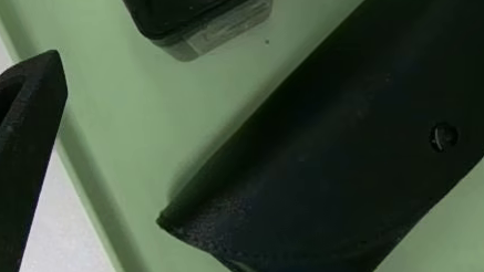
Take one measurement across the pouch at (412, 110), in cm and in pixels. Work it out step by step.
Actual size ≈ 6.7 cm
Edges: (331, 32), (472, 168)
Size in pixels = √((472 - 331)² + (168 - 32)²) = 196 px
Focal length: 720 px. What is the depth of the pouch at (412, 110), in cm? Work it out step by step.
Depth = focal length · actual size / size in pixels = 720 · 6.7 / 196 = 24.6 cm
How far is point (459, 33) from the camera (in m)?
0.240
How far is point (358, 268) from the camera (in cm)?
25.3
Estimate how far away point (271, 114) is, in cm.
24.7
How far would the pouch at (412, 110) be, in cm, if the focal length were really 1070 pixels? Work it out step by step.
Depth = focal length · actual size / size in pixels = 1070 · 6.7 / 196 = 36.6 cm
